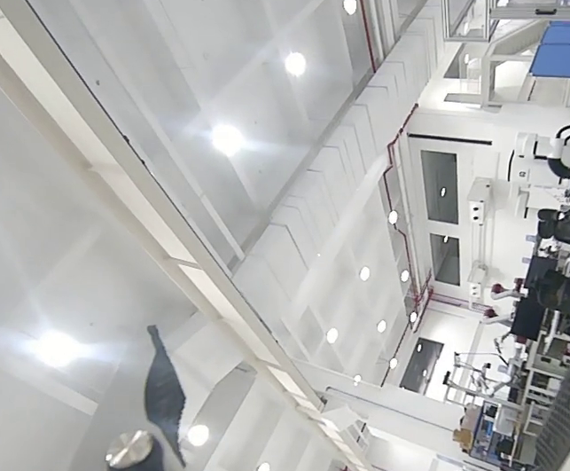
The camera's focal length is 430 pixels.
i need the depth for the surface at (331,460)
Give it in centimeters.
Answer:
About 678.5 cm from the camera.
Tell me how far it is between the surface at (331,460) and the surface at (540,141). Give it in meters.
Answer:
Looks like 5.839 m.
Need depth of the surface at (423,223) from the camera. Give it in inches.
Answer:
The camera is 286.6 in from the surface at (423,223).
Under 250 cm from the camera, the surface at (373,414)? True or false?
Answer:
false
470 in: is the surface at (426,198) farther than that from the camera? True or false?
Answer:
false
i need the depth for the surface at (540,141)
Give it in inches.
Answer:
It's about 150.2 in away.
